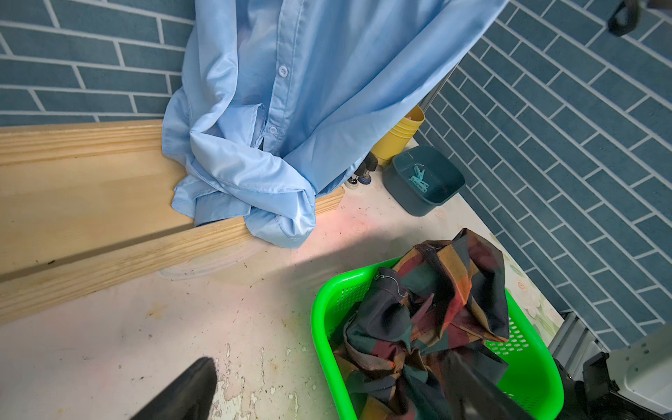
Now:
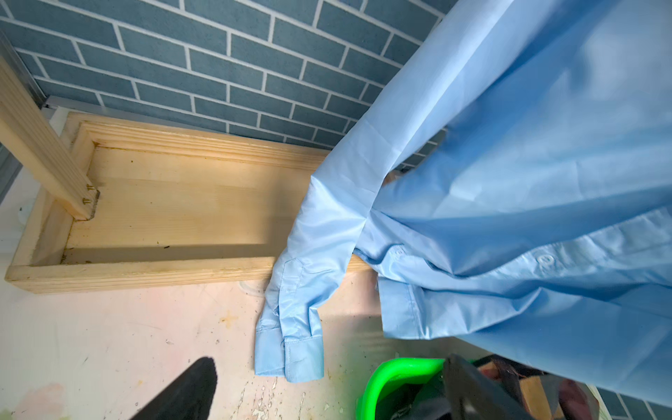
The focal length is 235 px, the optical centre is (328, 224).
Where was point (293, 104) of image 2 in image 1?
[166, 75]
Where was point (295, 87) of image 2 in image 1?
[160, 54]
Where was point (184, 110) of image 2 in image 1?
[29, 111]
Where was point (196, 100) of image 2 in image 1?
[40, 94]
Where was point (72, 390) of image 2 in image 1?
out of view
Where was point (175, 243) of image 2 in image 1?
[63, 255]
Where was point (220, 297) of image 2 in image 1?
[140, 293]
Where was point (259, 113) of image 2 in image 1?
[131, 95]
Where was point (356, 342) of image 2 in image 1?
[303, 286]
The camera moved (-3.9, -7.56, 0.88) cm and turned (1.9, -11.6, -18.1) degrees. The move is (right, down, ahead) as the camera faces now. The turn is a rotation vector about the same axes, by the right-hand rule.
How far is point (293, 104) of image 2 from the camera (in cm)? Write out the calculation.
In image 1: (166, 75)
Lens distortion: small, but non-square pixels can throw off triangulation
Depth by eye ≈ 45.4 cm
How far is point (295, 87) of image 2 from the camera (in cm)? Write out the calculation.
In image 1: (160, 54)
Lens distortion: small, but non-square pixels can throw off triangulation
Depth by eye ≈ 42.6 cm
